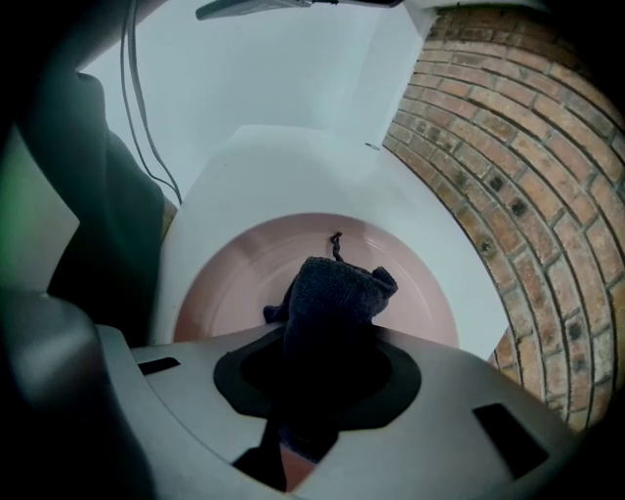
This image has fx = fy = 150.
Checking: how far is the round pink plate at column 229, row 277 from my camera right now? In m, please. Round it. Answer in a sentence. Relative to the camera, the round pink plate at column 229, row 277 sits at a depth of 0.12 meters.
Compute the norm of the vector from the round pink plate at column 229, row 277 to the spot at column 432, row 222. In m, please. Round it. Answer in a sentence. The distance of the round pink plate at column 229, row 277 from the spot at column 432, row 222 is about 0.37 meters.
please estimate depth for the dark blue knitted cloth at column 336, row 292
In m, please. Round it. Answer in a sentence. Relative to the camera, the dark blue knitted cloth at column 336, row 292 sits at a depth of 0.08 meters.
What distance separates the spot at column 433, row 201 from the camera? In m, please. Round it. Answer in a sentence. The spot at column 433, row 201 is at a depth of 0.34 meters.
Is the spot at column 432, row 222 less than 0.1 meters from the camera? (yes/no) no
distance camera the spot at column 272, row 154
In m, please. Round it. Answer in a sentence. The spot at column 272, row 154 appears at a camera distance of 0.30 meters.
